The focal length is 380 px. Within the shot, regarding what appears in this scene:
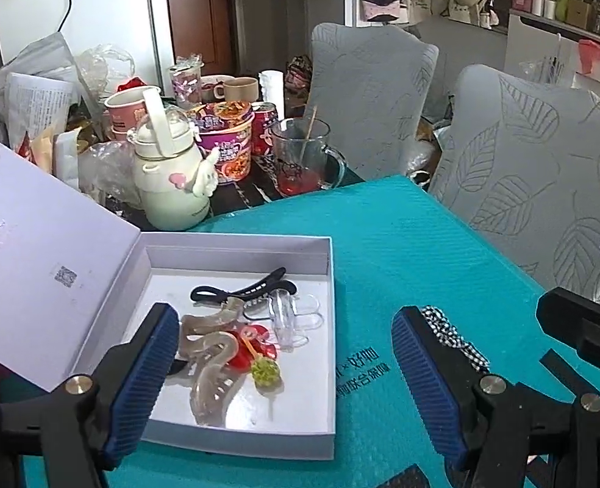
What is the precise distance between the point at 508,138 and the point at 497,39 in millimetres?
1661

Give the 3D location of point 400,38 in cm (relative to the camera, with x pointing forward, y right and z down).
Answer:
(79.3, 25.5, -49.7)

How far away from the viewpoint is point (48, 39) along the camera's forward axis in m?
0.443

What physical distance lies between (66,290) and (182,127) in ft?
0.821

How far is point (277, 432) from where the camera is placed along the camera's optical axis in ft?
0.777

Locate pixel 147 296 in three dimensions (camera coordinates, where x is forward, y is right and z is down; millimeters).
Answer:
(403, -174, 63)

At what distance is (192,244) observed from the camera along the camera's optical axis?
41.4cm

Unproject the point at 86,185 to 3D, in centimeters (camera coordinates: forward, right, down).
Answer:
(44.9, -29.3, -7.6)

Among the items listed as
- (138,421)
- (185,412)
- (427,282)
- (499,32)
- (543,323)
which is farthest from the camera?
(499,32)

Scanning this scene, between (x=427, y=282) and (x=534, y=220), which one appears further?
(x=534, y=220)

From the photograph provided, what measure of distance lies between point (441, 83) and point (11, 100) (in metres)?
2.210

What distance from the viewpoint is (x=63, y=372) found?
25.5 cm

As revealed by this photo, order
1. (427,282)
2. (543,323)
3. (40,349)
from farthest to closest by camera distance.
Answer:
1. (427,282)
2. (40,349)
3. (543,323)

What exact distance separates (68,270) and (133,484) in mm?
208

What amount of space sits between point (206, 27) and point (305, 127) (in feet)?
12.080

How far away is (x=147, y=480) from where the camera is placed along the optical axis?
0.810 feet

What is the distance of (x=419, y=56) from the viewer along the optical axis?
695mm

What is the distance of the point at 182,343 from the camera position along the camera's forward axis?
11.98 inches

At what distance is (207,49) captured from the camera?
3.559m

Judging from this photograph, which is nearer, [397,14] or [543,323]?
[543,323]

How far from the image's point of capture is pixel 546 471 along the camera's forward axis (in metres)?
0.230

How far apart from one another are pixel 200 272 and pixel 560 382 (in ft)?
1.385

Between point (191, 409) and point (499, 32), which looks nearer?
point (191, 409)
